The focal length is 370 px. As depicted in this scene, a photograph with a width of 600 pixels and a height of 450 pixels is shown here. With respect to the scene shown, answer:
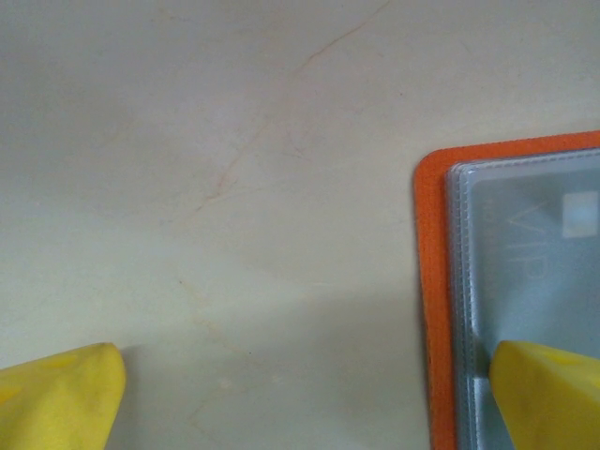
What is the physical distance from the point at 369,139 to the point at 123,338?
0.085 metres

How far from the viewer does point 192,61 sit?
0.091 metres

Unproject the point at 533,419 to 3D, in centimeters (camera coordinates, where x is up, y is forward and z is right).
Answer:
(-4.2, 7.8, 5.0)

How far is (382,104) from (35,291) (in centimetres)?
10.4

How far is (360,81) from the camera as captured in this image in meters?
0.092

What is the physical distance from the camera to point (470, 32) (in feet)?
0.296

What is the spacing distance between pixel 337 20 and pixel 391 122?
1.11 inches

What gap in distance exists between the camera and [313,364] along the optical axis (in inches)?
3.97

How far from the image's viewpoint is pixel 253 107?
9.2cm

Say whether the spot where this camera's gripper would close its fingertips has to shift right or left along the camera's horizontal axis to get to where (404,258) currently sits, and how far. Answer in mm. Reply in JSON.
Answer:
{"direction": "right", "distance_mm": 26}

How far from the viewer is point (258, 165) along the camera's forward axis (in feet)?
0.309

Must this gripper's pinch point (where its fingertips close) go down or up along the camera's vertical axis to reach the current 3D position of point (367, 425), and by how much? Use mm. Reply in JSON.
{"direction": "down", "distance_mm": 22}

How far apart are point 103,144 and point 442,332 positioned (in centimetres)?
10.1

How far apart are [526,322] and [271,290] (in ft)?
0.217

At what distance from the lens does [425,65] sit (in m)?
0.091

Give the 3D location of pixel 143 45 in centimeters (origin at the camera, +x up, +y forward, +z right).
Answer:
(4.4, 9.0, -3.9)

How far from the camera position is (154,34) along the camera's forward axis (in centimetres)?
9.0

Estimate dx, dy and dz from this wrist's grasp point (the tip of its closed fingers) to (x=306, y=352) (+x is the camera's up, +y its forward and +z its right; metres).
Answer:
(0.000, 0.007, 0.000)

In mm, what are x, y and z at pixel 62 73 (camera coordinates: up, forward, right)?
(38, 91, -59)

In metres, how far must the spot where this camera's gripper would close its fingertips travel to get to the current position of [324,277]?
0.022

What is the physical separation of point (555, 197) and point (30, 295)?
0.137 metres

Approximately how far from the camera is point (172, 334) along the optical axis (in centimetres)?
10.0
